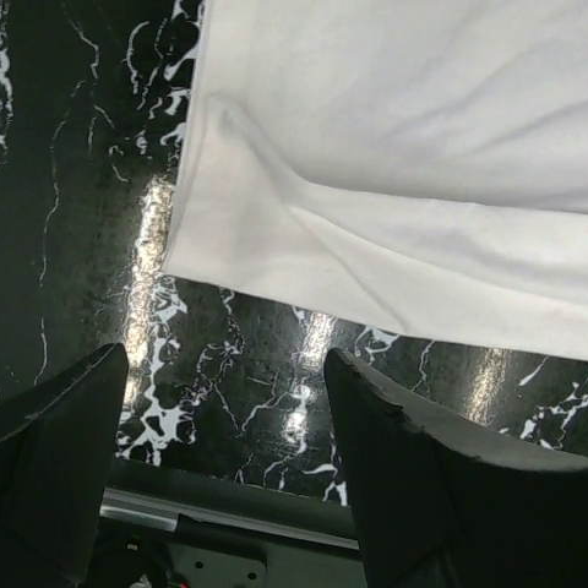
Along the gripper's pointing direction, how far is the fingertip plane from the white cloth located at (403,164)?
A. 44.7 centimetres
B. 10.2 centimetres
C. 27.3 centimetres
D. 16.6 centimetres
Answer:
D
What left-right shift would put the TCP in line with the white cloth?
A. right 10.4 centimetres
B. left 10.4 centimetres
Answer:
A
